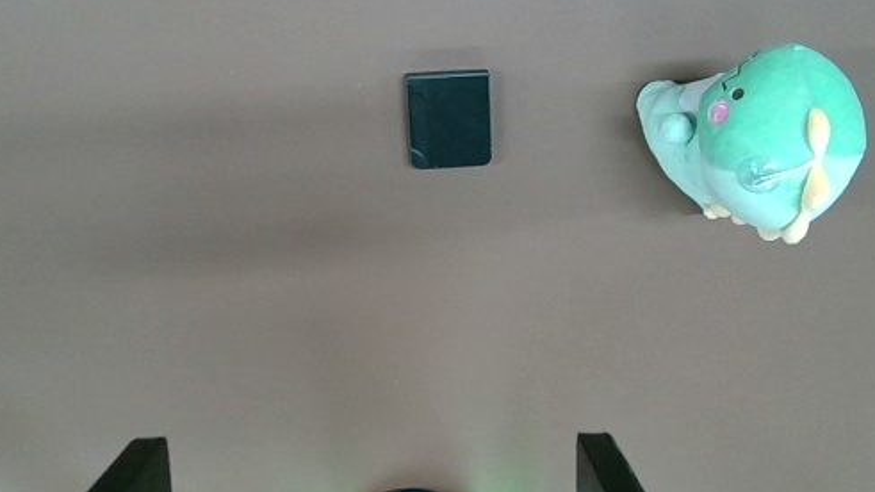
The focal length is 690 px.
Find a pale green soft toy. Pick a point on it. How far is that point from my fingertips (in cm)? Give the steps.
Where the fingertips would meet: at (373, 448), depth: about 16.4 cm
Pale green soft toy: at (761, 141), depth: about 44.0 cm
Forward = object depth - fingertip depth = 44.0 - 16.4 = 27.6 cm
Right of the fingertips: about 23.0 cm
Down from the fingertips: about -9.5 cm
Straight-line distance = sqrt(forward^2 + right^2 + down^2) = sqrt(27.6^2 + 23.0^2 + (-9.5)^2) = 37.2 cm
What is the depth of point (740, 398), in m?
0.689
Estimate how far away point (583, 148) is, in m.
0.614
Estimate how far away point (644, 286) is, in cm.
65.3
